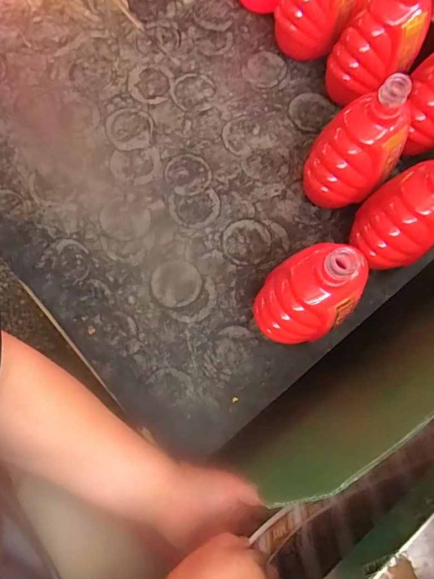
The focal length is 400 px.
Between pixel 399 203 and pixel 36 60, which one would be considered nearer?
pixel 399 203

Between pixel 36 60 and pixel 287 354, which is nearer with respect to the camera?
pixel 287 354

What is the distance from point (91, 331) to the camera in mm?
494

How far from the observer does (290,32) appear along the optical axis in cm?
59.5

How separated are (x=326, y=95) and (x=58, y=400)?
552 mm

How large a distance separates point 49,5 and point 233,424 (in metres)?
0.69

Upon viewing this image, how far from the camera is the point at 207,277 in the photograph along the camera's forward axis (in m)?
0.52

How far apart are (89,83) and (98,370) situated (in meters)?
0.42

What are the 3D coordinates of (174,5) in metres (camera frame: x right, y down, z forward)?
(-0.066, -0.428, 0.655)

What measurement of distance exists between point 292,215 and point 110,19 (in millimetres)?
418

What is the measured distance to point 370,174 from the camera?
47.1 centimetres

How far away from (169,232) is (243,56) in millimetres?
297

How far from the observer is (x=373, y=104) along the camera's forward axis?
434mm

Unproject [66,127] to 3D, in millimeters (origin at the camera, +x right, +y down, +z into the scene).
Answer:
(-217, -227, 590)

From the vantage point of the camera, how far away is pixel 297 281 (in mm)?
403

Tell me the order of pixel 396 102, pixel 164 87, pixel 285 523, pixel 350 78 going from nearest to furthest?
pixel 285 523 → pixel 396 102 → pixel 350 78 → pixel 164 87

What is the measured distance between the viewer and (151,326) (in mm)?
502

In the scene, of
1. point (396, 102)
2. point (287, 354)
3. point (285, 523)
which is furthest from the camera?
point (287, 354)

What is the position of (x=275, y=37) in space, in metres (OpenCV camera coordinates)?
(0.083, -0.353, 0.610)

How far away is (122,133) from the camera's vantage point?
1.929 feet

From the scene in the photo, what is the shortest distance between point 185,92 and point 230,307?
33.1 cm

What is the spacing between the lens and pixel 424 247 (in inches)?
18.02

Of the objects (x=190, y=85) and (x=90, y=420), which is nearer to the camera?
(x=90, y=420)
